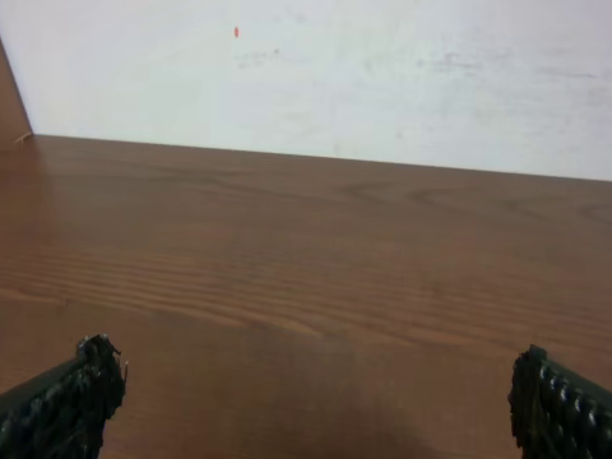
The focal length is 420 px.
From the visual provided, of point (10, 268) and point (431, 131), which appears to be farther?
point (431, 131)

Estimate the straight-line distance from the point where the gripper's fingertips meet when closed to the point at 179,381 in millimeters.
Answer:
223

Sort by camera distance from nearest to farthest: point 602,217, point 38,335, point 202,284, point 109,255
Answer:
point 38,335 → point 202,284 → point 109,255 → point 602,217

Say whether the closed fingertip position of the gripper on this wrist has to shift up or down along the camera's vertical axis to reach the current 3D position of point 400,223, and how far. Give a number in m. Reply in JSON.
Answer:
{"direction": "up", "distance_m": 0.040}

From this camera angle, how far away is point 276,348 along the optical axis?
314mm

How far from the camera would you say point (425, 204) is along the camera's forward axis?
51.0 centimetres

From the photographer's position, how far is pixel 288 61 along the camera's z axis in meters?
0.563

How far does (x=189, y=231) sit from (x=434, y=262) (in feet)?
0.842

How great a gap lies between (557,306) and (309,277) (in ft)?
0.729

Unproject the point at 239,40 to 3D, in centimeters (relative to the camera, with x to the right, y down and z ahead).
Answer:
(-9.0, -25.5, 55.8)

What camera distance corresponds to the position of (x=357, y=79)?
0.560 m

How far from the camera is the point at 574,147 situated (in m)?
0.559

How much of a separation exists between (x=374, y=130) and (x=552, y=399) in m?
0.544

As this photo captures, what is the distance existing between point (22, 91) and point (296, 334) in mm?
608

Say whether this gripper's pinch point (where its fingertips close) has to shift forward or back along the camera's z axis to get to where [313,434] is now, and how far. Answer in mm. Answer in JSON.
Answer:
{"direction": "forward", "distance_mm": 162}

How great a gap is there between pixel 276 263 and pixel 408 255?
0.439ft

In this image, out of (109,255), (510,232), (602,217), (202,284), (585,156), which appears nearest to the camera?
(202,284)

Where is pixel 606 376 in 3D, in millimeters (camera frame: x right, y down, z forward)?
(221, 108, 296)

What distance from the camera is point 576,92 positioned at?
1.722 feet

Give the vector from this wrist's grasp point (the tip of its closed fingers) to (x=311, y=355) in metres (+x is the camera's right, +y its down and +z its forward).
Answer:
(0.003, 0.060, 0.214)

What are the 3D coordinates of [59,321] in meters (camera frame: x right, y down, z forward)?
(-0.197, 0.074, 0.333)

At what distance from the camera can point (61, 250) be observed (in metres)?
0.412

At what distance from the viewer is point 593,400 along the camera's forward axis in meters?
0.069

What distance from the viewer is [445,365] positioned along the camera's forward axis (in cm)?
30.4

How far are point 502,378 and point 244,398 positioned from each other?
0.185 meters
